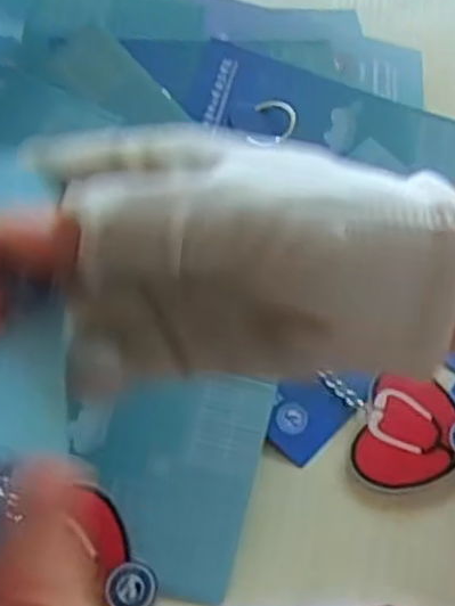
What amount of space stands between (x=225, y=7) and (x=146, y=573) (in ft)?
0.90

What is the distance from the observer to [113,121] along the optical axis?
1.141 ft

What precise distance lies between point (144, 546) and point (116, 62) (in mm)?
203

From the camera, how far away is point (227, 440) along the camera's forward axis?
0.983 feet

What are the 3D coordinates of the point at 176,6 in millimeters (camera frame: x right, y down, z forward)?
(-25, -144, 395)

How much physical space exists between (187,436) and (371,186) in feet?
0.42

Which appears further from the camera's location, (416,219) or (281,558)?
(281,558)

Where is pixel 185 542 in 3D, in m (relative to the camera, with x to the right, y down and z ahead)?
(-0.015, 0.085, 0.289)

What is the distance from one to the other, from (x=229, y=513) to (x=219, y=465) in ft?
0.06

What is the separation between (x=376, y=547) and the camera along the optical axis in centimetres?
29.1

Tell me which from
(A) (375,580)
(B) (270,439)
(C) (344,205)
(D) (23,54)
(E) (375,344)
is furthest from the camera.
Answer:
(D) (23,54)

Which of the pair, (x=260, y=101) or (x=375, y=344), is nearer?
(x=375, y=344)

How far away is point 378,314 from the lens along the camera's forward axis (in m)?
0.22

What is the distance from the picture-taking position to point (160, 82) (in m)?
0.36

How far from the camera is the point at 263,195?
0.20 meters

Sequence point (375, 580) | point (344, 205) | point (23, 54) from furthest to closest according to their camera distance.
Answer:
point (23, 54)
point (375, 580)
point (344, 205)

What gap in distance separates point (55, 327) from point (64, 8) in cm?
23.3

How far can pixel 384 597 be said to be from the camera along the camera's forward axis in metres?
0.28

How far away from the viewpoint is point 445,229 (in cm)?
20.7

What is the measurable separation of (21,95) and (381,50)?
18.7 centimetres

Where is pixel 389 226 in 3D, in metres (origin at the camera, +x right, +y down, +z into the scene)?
(0.041, -0.020, 0.204)

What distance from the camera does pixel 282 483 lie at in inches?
12.06

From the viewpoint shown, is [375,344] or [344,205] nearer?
[344,205]
